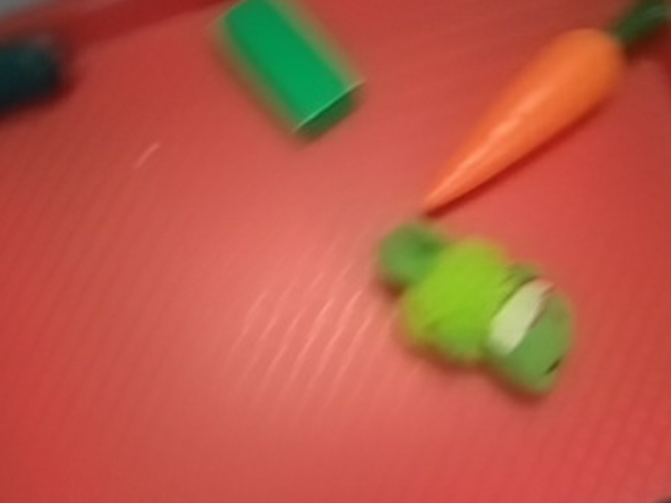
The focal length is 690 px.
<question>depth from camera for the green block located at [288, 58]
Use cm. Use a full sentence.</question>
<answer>The distance from the camera to the green block located at [288, 58] comes out to 29 cm.</answer>
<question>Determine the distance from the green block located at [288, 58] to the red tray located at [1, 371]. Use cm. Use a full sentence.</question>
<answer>The Euclidean distance from the green block located at [288, 58] to the red tray located at [1, 371] measures 17 cm.</answer>
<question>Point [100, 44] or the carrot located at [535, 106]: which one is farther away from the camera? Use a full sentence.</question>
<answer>Of point [100, 44] and the carrot located at [535, 106], the camera is farther from point [100, 44].</answer>
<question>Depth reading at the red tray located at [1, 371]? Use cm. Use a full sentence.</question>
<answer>From the viewpoint of this photo, the red tray located at [1, 371] is 27 cm away.</answer>
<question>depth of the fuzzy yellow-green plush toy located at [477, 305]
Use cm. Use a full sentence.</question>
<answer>The fuzzy yellow-green plush toy located at [477, 305] appears at a camera distance of 24 cm.</answer>
